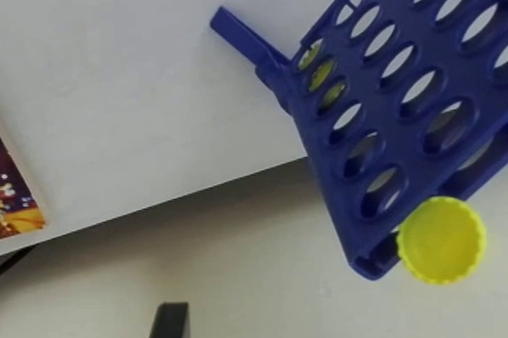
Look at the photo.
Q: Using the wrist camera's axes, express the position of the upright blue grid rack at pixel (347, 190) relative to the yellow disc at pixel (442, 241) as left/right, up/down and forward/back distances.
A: 2.8 centimeters left; 2.2 centimeters up; 4.0 centimeters forward.
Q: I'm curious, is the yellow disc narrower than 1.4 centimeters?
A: No.
